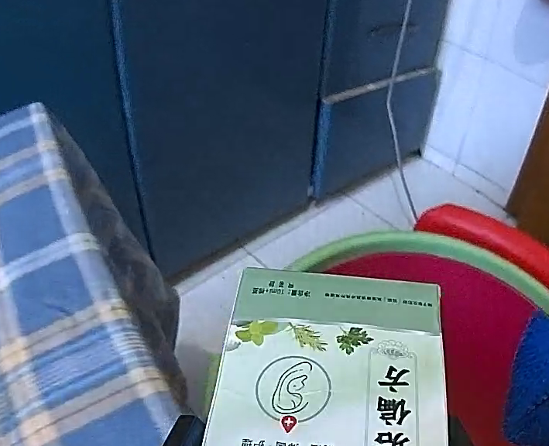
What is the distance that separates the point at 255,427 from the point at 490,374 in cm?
29.6

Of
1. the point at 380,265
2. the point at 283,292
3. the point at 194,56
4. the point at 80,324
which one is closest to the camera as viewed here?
the point at 283,292

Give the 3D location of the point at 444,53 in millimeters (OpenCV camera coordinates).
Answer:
(395, -421, 1056)

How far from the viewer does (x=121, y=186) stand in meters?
0.695

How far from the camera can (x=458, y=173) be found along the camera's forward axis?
118.0 centimetres

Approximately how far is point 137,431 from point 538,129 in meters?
1.029

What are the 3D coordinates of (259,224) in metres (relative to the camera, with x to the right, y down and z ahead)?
(-0.030, 0.002, 0.983)

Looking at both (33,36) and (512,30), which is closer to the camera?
(33,36)

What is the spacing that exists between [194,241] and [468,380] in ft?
2.017

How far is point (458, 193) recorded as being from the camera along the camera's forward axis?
113.7cm

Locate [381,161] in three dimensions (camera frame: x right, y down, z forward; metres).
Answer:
(0.254, -0.152, 1.131)

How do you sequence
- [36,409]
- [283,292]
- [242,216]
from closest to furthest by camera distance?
[283,292], [36,409], [242,216]

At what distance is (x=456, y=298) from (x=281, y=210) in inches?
27.62

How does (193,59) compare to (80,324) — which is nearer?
(80,324)

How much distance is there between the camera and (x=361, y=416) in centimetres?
9.8

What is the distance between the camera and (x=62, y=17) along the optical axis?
0.493m

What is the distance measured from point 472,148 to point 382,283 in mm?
1125

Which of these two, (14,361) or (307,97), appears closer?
(14,361)

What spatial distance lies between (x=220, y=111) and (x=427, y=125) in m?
0.649

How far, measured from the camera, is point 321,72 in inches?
33.41

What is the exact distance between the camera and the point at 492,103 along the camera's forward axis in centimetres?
102.3

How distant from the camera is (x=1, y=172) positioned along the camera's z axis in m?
0.262

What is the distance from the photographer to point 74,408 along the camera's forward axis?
0.152 meters
